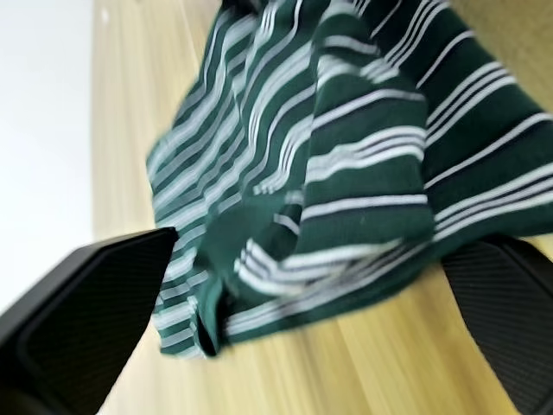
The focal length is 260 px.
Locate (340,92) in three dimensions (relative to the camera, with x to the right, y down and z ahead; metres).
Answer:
(0.023, -0.050, 0.100)

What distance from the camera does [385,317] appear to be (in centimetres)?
12.2

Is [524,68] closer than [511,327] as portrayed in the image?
No

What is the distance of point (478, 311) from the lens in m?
0.070

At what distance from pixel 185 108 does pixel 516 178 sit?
27.3 cm

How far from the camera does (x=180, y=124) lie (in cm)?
27.1

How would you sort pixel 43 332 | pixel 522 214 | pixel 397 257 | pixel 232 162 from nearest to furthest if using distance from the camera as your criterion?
1. pixel 43 332
2. pixel 522 214
3. pixel 397 257
4. pixel 232 162

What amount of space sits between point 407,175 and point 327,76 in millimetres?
55

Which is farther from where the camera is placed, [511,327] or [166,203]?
[166,203]

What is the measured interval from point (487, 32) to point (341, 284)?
0.118 m

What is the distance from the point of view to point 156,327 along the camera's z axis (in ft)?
0.818

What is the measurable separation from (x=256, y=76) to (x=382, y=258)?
0.434 feet

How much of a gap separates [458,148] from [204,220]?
0.187 metres

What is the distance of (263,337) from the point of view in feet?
0.556

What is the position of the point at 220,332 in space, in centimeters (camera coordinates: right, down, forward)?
(-4.2, 7.8, 18.6)

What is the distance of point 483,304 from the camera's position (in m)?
0.069

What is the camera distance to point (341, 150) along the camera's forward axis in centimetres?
9.8

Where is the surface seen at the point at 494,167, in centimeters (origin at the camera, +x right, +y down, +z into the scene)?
(6.1, -1.6, 7.5)

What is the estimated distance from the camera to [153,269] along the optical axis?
8.0cm

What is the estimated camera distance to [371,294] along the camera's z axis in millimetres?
120

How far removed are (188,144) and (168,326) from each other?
0.568ft

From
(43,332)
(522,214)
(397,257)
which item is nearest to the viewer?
(43,332)
